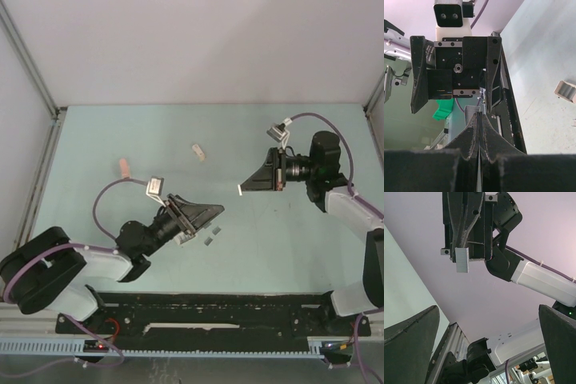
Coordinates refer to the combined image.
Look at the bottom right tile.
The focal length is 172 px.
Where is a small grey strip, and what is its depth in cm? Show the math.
Position in the image: (462, 260)
Edge pixels: (461, 248), (463, 272)
Size in pixels = sqrt((463 - 461)^2 + (272 - 248)^2) = 24 px
Physical size ≈ 2.5 cm
Depth = focal length * physical size / size in pixels = 172 * 2.5 / 24 = 17.9 cm
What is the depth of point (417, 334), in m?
0.10
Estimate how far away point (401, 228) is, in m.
0.67
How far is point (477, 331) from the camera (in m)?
0.79
